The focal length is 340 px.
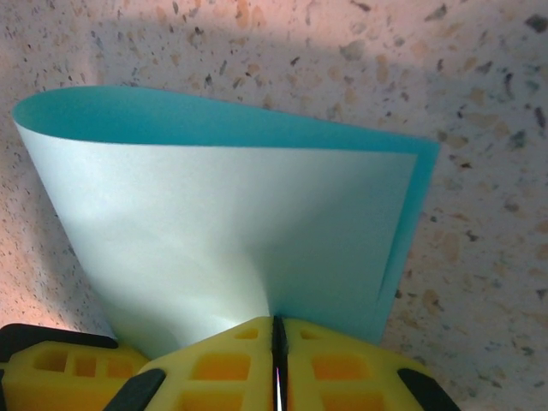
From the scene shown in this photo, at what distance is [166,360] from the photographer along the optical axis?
67 millimetres

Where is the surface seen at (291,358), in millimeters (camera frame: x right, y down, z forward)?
(3, 30, 67)

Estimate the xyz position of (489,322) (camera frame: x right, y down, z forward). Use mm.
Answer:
(41, 22, 64)

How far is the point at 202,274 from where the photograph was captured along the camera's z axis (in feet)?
0.312

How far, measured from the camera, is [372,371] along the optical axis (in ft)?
0.205

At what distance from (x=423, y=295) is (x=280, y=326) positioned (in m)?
0.034

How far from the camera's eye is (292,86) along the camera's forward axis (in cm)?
7.0

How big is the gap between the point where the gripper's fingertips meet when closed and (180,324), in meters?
0.038

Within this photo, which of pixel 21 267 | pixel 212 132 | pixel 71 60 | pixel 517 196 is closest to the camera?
pixel 517 196

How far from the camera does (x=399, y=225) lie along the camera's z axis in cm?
6.7

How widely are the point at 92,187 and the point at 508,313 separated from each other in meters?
0.105

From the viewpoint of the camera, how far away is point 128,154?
0.086m

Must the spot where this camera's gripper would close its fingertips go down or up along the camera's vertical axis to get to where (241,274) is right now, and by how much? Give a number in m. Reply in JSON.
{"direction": "up", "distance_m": 0.017}

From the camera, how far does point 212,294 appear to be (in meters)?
0.097

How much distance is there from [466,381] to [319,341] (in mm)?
32

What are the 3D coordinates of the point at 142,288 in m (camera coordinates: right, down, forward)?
(-0.044, 0.026, 0.111)

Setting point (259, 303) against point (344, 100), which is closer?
point (344, 100)

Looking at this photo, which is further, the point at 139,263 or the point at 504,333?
the point at 139,263

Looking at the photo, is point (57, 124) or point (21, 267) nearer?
point (57, 124)

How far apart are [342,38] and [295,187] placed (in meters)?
0.030

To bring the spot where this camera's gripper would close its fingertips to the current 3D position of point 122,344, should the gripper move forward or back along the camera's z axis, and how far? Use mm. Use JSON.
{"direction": "forward", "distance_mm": 43}

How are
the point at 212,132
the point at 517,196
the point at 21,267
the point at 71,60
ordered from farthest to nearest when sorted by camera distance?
1. the point at 21,267
2. the point at 71,60
3. the point at 212,132
4. the point at 517,196

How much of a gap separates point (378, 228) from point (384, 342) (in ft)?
0.096

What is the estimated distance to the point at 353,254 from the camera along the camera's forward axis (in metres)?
0.072

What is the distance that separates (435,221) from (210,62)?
61 millimetres

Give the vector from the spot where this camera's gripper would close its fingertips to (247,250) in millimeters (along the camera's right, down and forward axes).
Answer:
(-8, -24, -9)

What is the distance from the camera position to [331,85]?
0.216 feet
